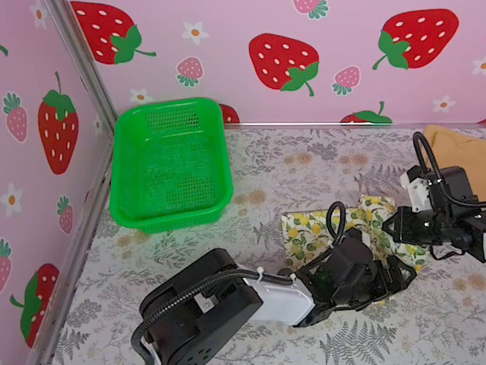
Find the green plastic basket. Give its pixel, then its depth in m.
(170, 170), 1.138 m
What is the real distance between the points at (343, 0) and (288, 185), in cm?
45.6
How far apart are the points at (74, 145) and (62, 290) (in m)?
0.341
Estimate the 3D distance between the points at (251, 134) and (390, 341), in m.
0.651
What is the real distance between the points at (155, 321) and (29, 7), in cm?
75.5
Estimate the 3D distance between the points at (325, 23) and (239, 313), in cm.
74.7
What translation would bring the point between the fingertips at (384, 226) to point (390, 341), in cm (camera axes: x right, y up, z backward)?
0.7, -22.1, 3.5
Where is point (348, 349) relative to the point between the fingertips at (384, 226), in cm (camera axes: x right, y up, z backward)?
-7.7, -23.3, 4.7
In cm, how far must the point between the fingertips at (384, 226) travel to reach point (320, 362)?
29.1
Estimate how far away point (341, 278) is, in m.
0.736
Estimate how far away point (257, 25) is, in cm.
104.9
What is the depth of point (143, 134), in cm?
117.9
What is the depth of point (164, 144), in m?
1.198
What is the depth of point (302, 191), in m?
1.104
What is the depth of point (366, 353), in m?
0.854
